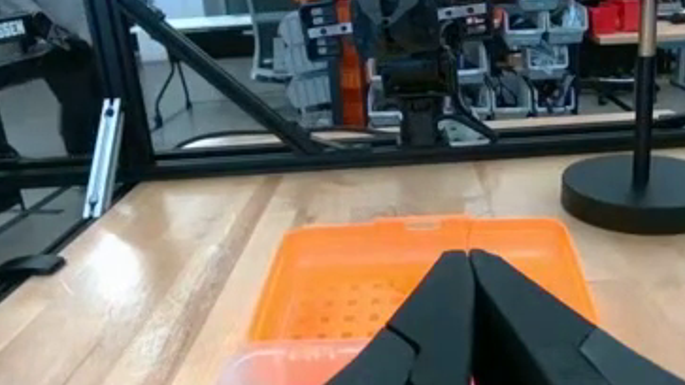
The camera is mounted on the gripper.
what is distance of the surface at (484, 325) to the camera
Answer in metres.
Roughly 0.082 metres from the viewpoint.
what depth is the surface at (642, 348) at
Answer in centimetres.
36.8 centimetres.
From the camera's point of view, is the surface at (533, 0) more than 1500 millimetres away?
yep
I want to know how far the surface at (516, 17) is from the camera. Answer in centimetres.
Around 237.7 centimetres.
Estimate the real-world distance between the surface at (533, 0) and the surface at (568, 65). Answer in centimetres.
Somewhere around 29.8 centimetres.
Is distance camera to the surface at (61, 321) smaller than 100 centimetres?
yep
